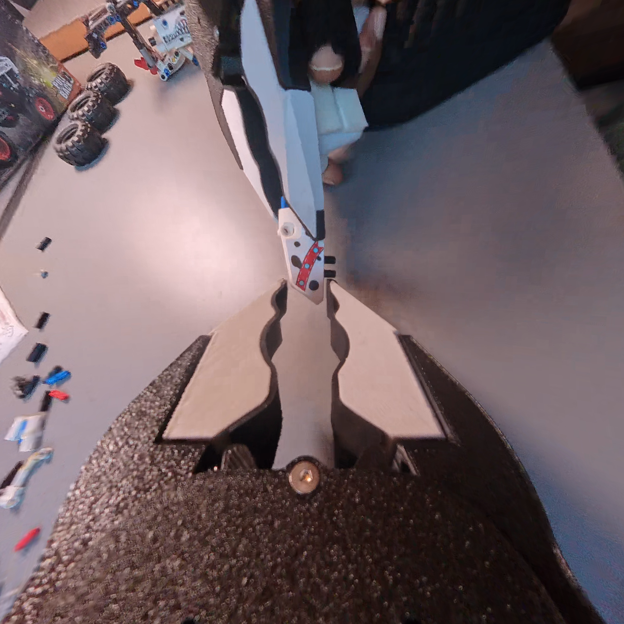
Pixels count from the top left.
Query: Would the grey worktop seen at (473,270) be farther from the viewpoint than pixel (259,226)?
Result: No.
Query: Checking: how far is the white panel seen at (305,266) from my camera right now? I need it in centimeters. Just the number.
Result: 14.8
Query: What's the distance to pixel (591,537) from the camera position? I need it in centimeters. Just the number.
Result: 10.5
Query: Checking: how far is pixel (98,563) from my camera right now? I need it in centimeters. Just the number.
Result: 4.2
